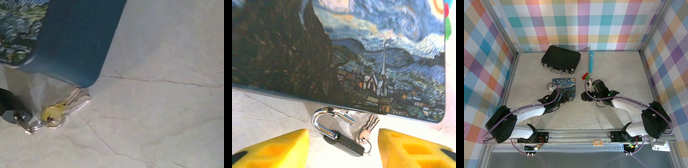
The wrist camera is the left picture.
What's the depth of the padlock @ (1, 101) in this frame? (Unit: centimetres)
approximately 19.9 centimeters
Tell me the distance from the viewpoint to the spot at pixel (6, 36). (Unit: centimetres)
approximately 14.5 centimeters
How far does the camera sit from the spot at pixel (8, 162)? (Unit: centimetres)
approximately 22.1 centimeters
